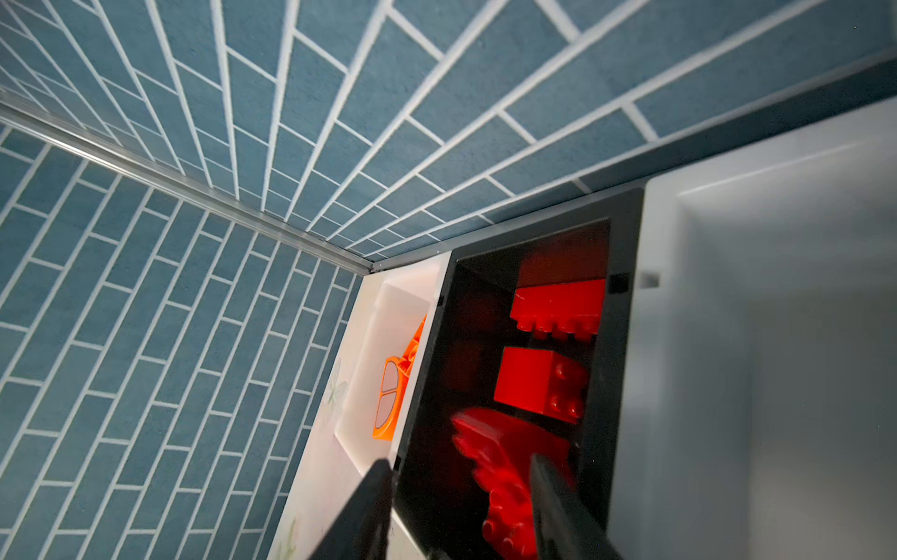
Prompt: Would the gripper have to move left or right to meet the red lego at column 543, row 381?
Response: right

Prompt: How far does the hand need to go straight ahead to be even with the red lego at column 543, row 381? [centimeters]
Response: About 7.0 cm.

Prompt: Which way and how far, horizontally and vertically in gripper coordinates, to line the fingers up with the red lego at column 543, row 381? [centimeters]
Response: Right 4.8 cm / down 3.0 cm.

